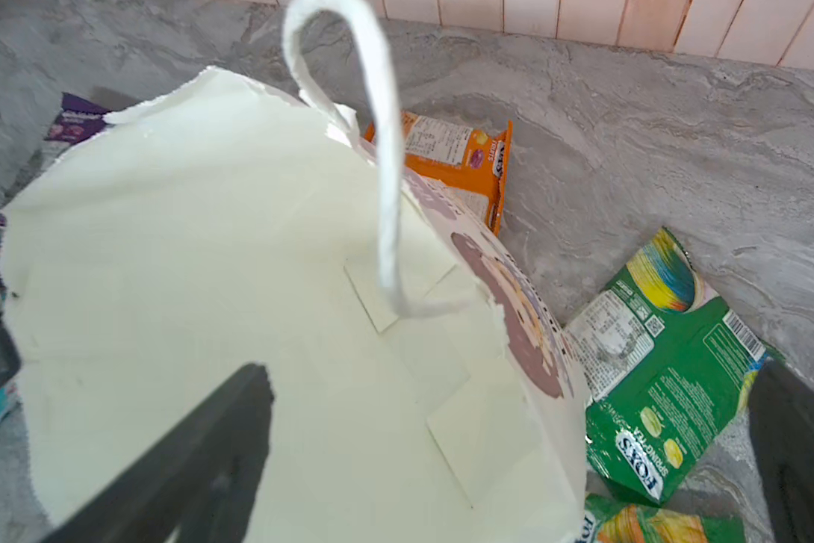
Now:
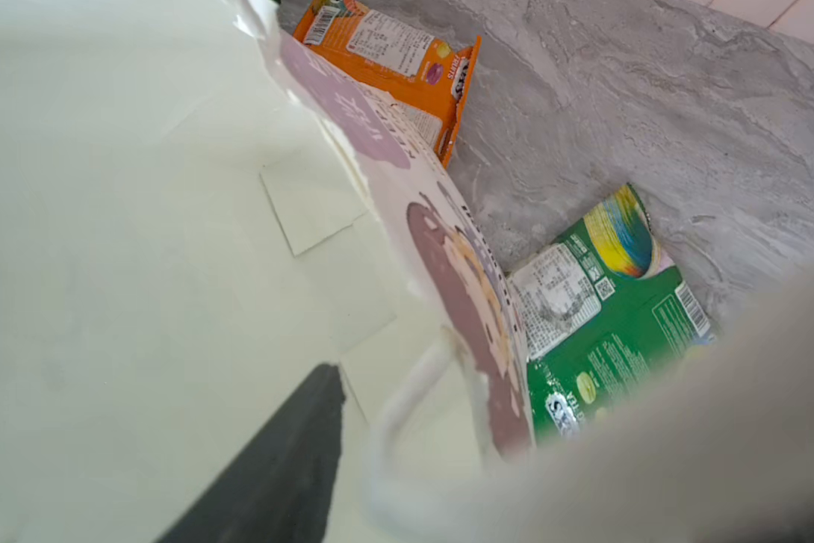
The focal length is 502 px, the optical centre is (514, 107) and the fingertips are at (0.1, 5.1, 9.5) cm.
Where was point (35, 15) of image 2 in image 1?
[205, 150]
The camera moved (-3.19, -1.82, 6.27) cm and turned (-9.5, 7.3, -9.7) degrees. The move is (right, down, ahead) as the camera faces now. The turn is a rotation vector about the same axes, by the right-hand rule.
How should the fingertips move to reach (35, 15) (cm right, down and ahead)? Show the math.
Same point in image 1: (205, 150)
Lens distortion: small
Without the rotation = (205, 150) rotated by (9.5, -7.3, 9.7) degrees = (110, 3)
Disparity in x = 110 − 35 = 75 px
Pixels from centre = 110 − 514 = -404 px
Depth = (focal length × move right − pixels from centre × move ahead) / disparity = (502 × (-3.19) − (-404) × 6.27) / 75 = (-1601.38 − (-2533.08)) / 75 = 931.7 / 75 = 12.4 cm
Right of the camera ≈ -11.8 cm
Down from the camera ≈ -2.1 cm
Offset = (right, down, depth) − fingertips = (-11.8, -2.1, 12.4) − (0.1, 5.1, 9.5) = (-11.9, -7.2, 2.9) cm
Would closing now pinch that exact spot? no
